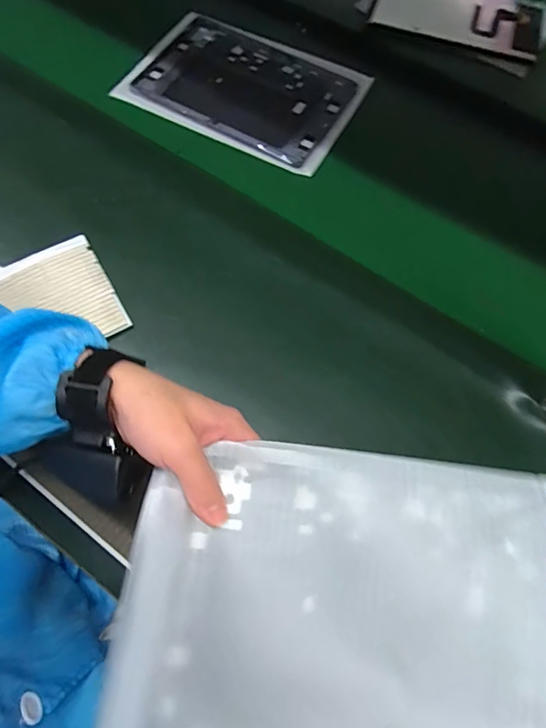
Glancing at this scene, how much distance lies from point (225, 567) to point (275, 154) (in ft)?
1.54

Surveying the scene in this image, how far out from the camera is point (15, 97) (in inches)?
25.89

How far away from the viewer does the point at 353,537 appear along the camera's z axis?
0.963ft

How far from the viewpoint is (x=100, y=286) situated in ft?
1.51

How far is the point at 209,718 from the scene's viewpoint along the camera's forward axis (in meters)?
0.26

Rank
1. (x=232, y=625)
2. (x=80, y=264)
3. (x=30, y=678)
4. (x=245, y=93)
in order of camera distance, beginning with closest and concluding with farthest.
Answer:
1. (x=232, y=625)
2. (x=30, y=678)
3. (x=80, y=264)
4. (x=245, y=93)

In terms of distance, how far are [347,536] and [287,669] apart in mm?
87

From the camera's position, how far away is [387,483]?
0.30m

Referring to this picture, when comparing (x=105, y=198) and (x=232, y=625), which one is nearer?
(x=232, y=625)

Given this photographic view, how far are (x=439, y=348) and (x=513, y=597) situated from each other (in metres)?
0.23

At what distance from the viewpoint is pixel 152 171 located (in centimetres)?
53.1

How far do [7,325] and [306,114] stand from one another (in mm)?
473

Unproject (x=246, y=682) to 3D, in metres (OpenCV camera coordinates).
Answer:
(-0.016, 0.193, 0.264)

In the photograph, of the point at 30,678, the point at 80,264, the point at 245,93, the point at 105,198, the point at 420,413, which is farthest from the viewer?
the point at 245,93

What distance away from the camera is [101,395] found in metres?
0.28

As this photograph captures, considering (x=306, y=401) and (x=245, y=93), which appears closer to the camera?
(x=306, y=401)

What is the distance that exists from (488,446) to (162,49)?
0.66 meters

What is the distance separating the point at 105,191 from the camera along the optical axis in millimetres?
519

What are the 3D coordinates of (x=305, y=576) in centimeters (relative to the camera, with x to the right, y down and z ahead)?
(2.1, 13.8, 28.4)

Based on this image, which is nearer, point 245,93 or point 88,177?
point 88,177

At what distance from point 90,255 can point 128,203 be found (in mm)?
87

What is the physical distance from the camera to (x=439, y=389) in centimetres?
42.9

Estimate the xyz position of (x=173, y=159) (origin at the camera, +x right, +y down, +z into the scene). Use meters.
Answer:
(-0.121, -0.249, 0.536)
